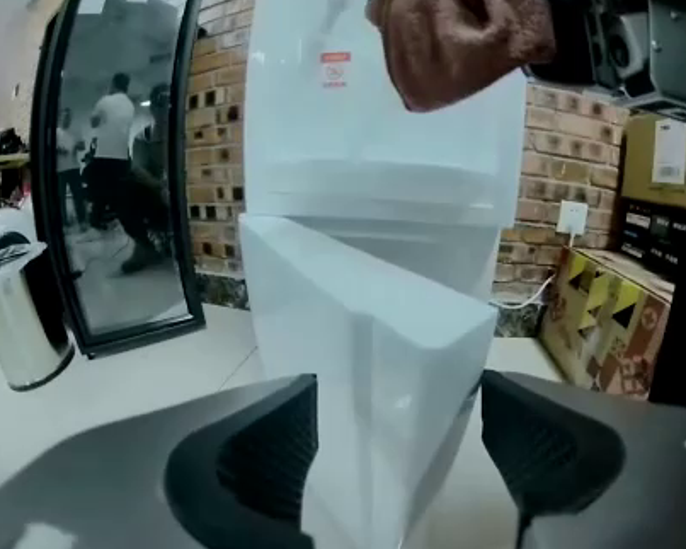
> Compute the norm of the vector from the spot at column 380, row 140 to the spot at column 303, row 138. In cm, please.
My estimate is 8.7 cm.
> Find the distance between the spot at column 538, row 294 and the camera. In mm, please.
The depth is 595 mm.
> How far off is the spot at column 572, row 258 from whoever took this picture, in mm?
Looks like 473 mm.
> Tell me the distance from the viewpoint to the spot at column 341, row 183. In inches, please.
I'd say 10.2 in.
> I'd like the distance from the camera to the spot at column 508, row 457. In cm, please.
Roughly 6.5 cm.
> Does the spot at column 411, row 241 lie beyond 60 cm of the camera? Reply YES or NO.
NO
